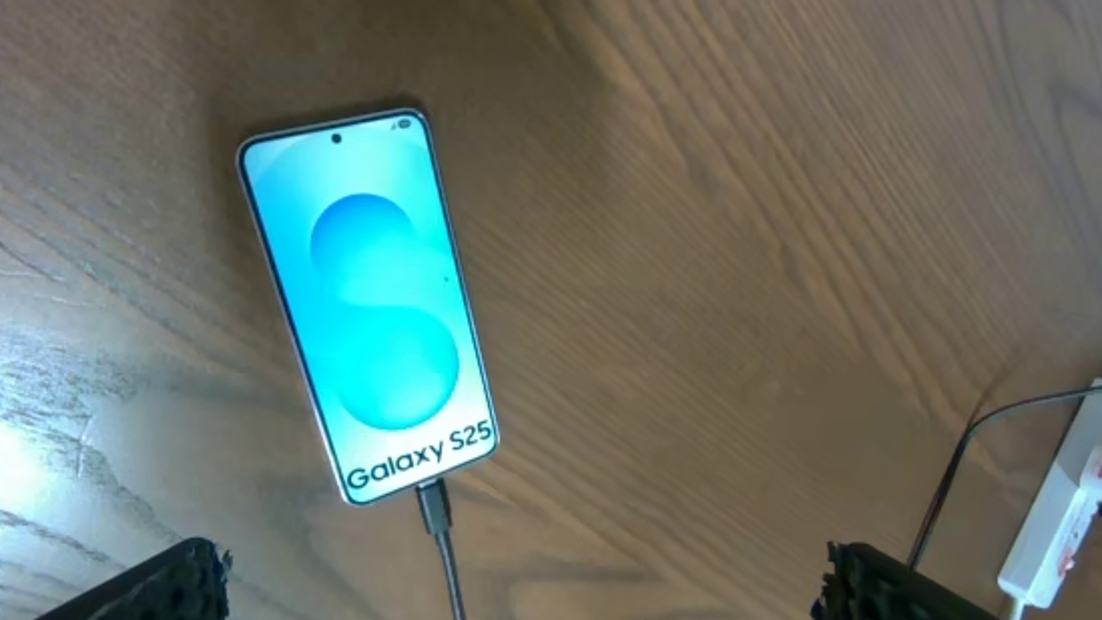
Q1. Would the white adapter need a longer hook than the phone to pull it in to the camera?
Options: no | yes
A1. yes

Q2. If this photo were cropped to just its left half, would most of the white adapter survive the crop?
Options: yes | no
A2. no

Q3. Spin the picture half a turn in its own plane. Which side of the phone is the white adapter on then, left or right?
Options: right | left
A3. left

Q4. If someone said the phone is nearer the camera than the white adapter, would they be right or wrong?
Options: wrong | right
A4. right

